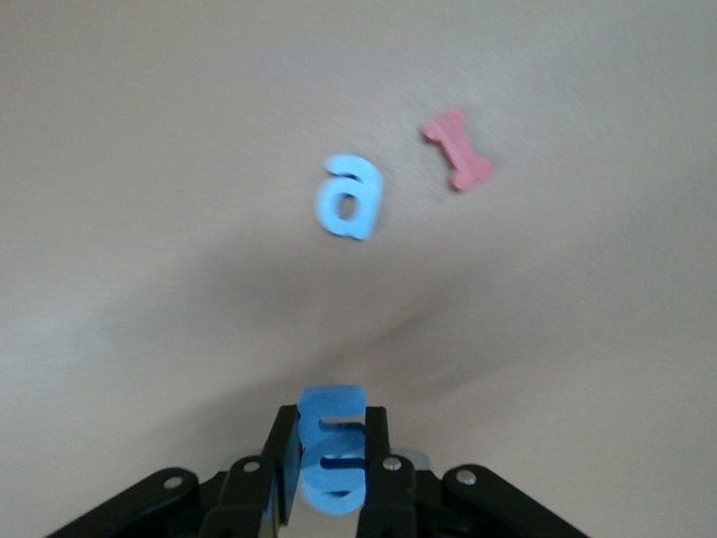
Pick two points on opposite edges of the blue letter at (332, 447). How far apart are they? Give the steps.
Actual size ≈ 4.6 cm
Edges: (332, 386), (332, 515)
Size in the image = 515 - 386 = 129 px
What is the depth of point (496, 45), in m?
0.171
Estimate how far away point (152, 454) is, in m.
0.195
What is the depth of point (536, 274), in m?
0.183
